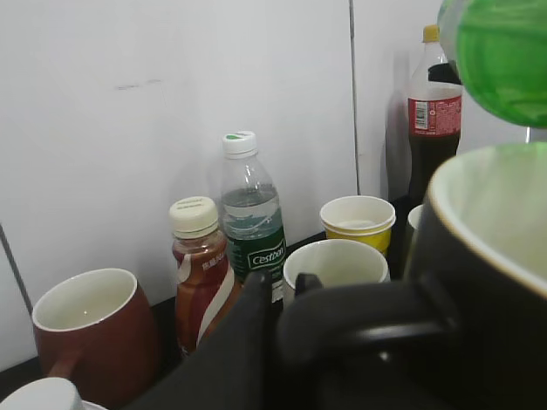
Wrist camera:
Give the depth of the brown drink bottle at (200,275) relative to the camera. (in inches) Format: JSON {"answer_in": 11.2}
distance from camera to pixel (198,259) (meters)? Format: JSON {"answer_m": 0.280}
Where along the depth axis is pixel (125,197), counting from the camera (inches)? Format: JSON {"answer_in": 16.0}
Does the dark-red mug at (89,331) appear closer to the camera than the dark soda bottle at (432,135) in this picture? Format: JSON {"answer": true}
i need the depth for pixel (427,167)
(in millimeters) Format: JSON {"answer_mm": 544}
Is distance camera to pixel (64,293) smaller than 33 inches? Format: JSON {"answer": true}
